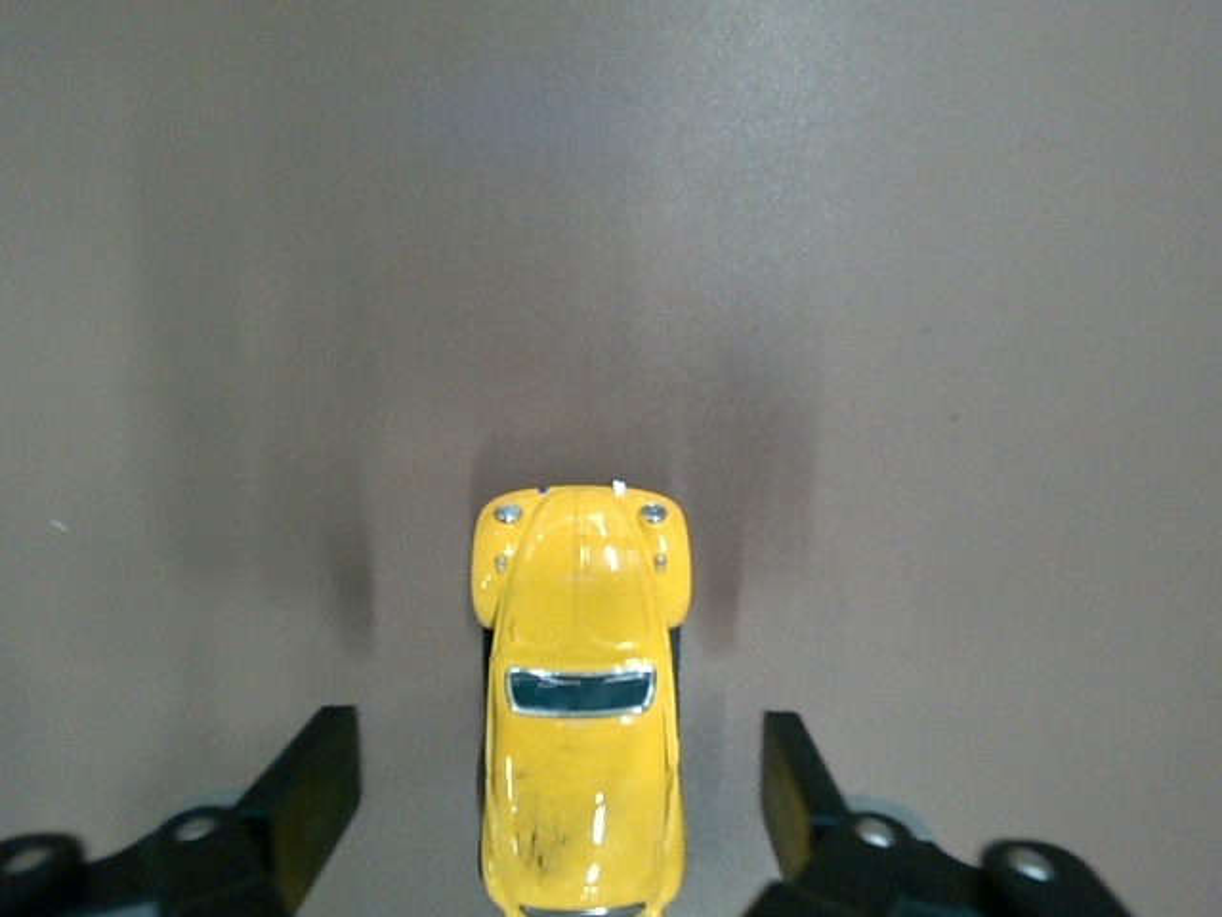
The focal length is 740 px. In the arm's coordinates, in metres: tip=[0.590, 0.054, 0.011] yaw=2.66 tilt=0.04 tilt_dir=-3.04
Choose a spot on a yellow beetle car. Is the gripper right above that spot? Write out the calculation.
Yellow beetle car: pixel (579, 568)
Where the gripper would land: (567, 730)
Gap right in the picture: about 0.004 m
Gap up in the picture: about 0.040 m
Picture right, in the arm's axes = (cos(yaw), sin(yaw)) = (cos(2.66), sin(2.66)) = (-0.886, 0.463)
Picture up, in the arm's axes = (-sin(yaw), cos(yaw)) = (-0.463, -0.886)
Move = gap right * picture right + gap up * picture up = 0.004 * (-0.886, 0.463) + 0.040 * (-0.463, -0.886) = (-0.022, -0.034) m
Target = tip + move = (0.590, 0.054) + (-0.022, -0.034) = (0.568, 0.020) m
Length of the move = sqrt((-0.022)^2 + (-0.034)^2) = 0.040 m
Lined up (within 0.02 m)? 0.040 >= 0.02, so no
